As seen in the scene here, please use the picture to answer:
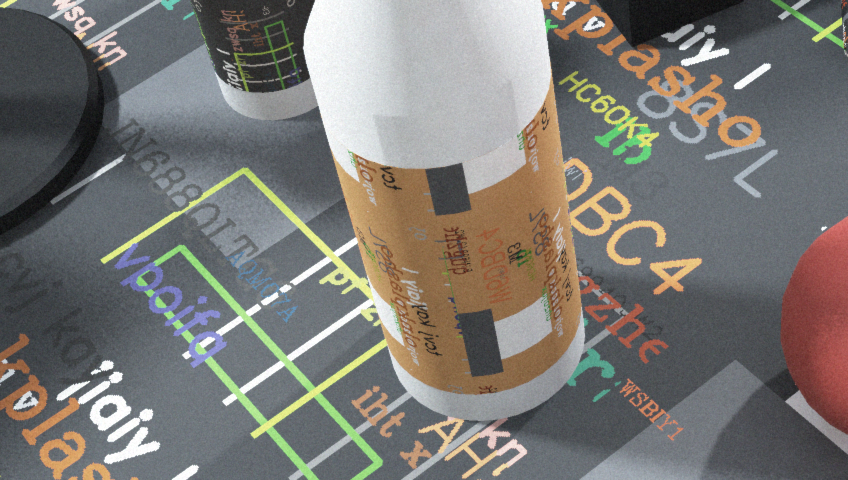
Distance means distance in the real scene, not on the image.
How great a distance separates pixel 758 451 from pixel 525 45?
0.159 metres

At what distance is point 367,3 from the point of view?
16.22 inches

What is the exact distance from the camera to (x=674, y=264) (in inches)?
21.92

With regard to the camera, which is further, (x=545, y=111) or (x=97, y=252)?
(x=97, y=252)

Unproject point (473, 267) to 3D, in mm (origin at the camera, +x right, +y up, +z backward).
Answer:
(14, -8, -469)

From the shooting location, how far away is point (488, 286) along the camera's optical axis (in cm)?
47.7

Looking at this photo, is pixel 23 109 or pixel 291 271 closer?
pixel 291 271

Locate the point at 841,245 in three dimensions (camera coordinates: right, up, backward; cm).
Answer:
(11.9, -0.2, -47.3)

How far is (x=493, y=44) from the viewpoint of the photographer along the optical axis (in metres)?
0.420

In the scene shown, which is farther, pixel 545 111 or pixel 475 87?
pixel 545 111

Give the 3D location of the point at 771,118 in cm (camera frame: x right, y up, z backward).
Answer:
(12.4, 4.3, -59.2)

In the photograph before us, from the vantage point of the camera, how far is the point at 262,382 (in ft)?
1.809

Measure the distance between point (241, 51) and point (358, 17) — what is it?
194 millimetres

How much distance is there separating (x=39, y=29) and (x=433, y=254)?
0.871 ft

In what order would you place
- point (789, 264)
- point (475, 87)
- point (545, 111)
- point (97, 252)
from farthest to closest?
point (97, 252)
point (789, 264)
point (545, 111)
point (475, 87)

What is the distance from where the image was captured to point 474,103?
1.384 ft

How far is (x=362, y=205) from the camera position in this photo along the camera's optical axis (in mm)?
464

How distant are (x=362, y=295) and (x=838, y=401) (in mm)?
172

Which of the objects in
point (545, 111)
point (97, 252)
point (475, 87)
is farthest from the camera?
point (97, 252)

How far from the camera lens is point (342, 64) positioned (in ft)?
1.391

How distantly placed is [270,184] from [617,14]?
0.145 meters

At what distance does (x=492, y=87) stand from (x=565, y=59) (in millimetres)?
209

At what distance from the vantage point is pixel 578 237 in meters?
0.570
